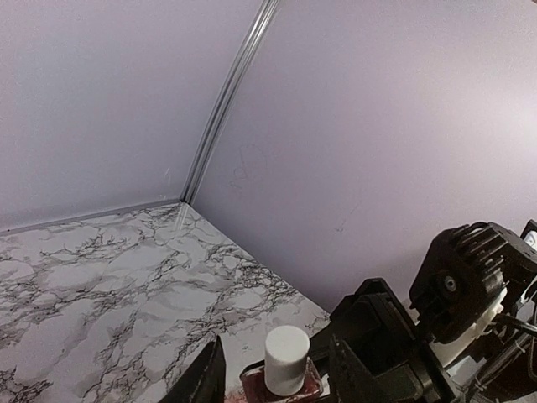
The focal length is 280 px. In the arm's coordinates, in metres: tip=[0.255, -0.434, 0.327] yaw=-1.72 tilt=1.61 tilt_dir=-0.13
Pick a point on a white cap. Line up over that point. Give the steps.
White cap: pixel (288, 342)
Where the gripper would land: (276, 354)
Offset right in the image: about 0.000 m
Offset up in the image: about 0.000 m
Image right, in the arm's axes = (cos(yaw), sin(yaw)) = (cos(-1.72), sin(-1.72)) = (-0.149, -0.989)
Image up, in the arm's axes = (-sin(yaw), cos(yaw)) = (0.989, -0.149)
Move = offset right * image right + offset up * image up = 0.000 * (-0.149, -0.989) + 0.000 * (0.989, -0.149) = (0.000, 0.000) m
Target = tip + move = (0.255, -0.434) + (0.000, 0.000) = (0.255, -0.434) m
Length of the move = sqrt(0.000^2 + 0.000^2) = 0.000 m
Lined up already (within 0.02 m)? 0.000 < 0.02, so yes
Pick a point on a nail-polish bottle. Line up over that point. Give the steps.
Nail-polish bottle: pixel (288, 378)
Where the gripper would land: (276, 354)
Offset right in the image: about 0.008 m
Offset up in the image: about -0.005 m
Image right, in the arm's axes = (cos(yaw), sin(yaw)) = (cos(-1.72), sin(-1.72)) = (-0.149, -0.989)
Image up, in the arm's axes = (-sin(yaw), cos(yaw)) = (0.989, -0.149)
Move = offset right * image right + offset up * image up = 0.008 * (-0.149, -0.989) + (-0.005) * (0.989, -0.149) = (-0.006, -0.007) m
Target = tip + move = (0.255, -0.434) + (-0.006, -0.007) = (0.249, -0.441) m
Length of the move = sqrt((-0.006)^2 + (-0.007)^2) = 0.009 m
Lined up already (within 0.02 m)? 0.009 < 0.02, so yes
